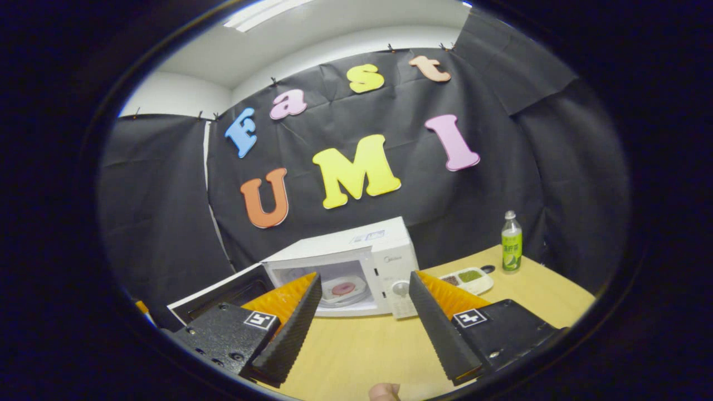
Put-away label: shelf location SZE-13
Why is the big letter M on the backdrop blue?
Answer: It isn't blue; the M is yellow.
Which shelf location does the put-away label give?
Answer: The label gives shelf location SZE-13.
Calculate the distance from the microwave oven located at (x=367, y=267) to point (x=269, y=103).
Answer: Roughly 103.7 centimeters.
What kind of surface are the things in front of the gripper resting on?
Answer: They are resting on a light yellow, wood-toned table.
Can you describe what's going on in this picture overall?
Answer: A wide, round fisheye view shows two black and orange gripper jaws reaching toward a tabletop with kitchen items on it. Behind the table, dark cloth is hung up and decorated with colourful letters. A bit of pale ceiling and a bright light show at the top.
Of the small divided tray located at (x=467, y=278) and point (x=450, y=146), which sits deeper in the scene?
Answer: Point (x=450, y=146).
